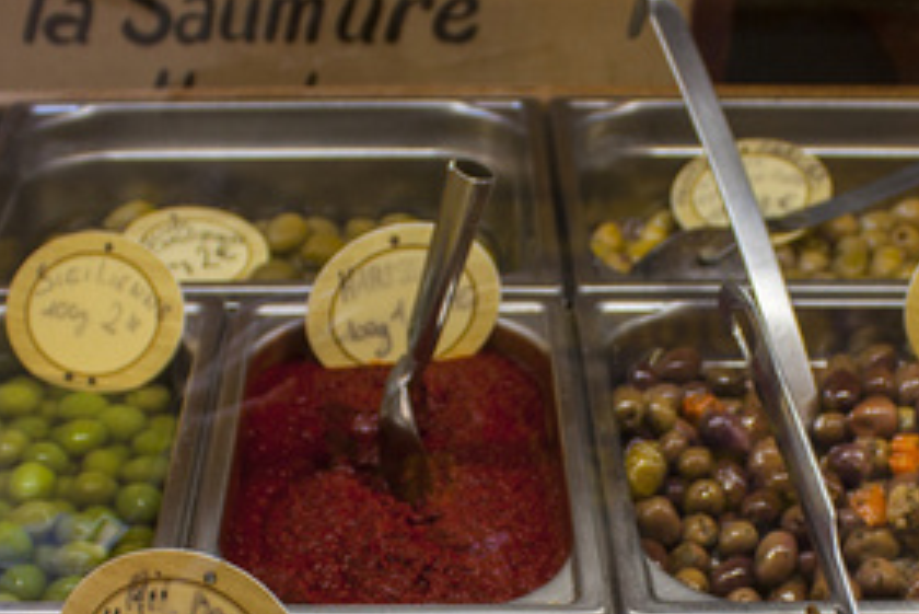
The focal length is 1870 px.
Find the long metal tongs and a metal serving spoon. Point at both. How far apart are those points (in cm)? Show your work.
Long metal tongs: pixel (769, 336), depth ≈ 58.6 cm
Metal serving spoon: pixel (428, 329), depth ≈ 58.2 cm
Offset across the image ≈ 10.7 cm
Depth offset = 58.6 − 58.2 = 0.4 cm
Straight-line distance = √(offset across the image² + depth offset²) = √(10.7² + 0.4²) = 10.7 cm
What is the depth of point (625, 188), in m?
0.809
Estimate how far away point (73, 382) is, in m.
0.623
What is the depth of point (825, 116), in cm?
80.7
